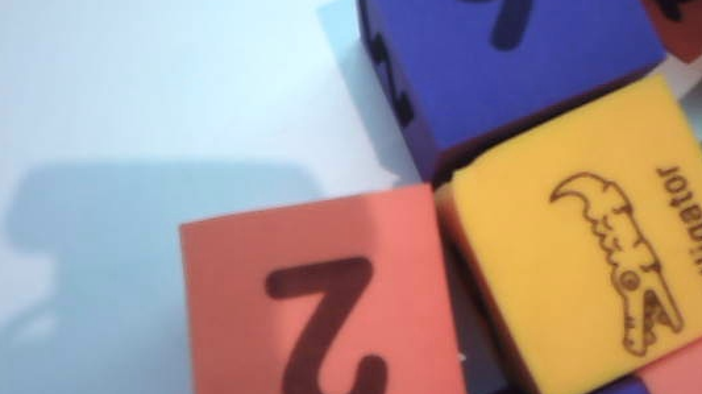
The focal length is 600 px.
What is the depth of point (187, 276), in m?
0.114
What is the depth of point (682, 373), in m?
0.112
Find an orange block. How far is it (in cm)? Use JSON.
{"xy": [327, 361], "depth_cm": 11.2}
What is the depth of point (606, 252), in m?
0.116
